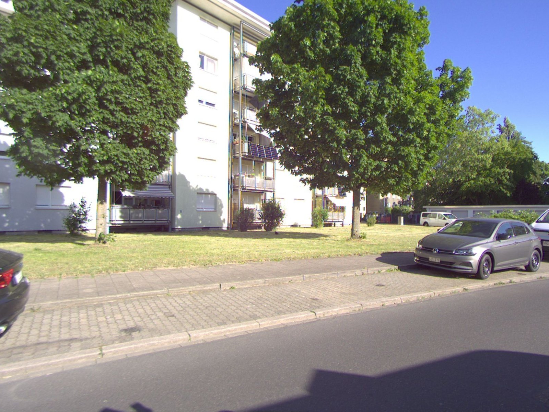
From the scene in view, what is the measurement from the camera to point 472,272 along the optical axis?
8.32 m

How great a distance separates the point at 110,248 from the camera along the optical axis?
1121 cm

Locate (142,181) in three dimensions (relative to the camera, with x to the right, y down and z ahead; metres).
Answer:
(-4.67, -0.84, 11.89)

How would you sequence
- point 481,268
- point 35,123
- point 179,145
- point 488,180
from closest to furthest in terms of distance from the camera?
point 481,268
point 35,123
point 179,145
point 488,180

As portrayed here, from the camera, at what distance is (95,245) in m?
11.3

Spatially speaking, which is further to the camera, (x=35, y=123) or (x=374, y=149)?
(x=374, y=149)

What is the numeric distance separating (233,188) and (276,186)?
6060 mm

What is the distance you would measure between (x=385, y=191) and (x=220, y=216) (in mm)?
15471

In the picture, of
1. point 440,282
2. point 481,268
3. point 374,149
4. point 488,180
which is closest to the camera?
point 440,282

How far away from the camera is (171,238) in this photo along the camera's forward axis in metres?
15.3

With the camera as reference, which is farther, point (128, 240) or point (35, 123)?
point (128, 240)

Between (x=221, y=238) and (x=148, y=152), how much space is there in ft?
19.0

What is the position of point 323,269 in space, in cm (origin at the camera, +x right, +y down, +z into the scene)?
(123, 152, 854)

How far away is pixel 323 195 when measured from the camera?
40155mm

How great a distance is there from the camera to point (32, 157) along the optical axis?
961cm

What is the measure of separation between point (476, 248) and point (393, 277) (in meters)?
2.15

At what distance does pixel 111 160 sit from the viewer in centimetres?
1006

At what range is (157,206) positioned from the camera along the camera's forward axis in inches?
961

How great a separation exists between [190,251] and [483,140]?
54.5 meters

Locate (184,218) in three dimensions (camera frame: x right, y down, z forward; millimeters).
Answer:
(-7002, 962, 26225)

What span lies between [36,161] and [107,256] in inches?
155

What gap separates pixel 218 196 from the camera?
2878 centimetres

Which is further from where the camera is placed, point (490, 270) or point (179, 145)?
point (179, 145)
